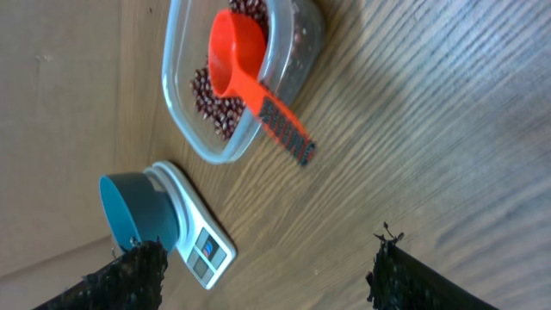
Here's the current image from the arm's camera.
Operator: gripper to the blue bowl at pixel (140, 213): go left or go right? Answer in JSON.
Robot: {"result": "left"}
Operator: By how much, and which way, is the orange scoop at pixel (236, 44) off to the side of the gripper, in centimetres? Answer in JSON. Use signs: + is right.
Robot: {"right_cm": -2.7}
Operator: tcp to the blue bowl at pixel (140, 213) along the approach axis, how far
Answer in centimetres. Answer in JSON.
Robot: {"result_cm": 23.4}
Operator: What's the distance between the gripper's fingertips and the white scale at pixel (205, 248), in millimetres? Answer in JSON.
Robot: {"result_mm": 360}
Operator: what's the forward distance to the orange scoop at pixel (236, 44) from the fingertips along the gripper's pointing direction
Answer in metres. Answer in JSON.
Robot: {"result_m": 0.138}
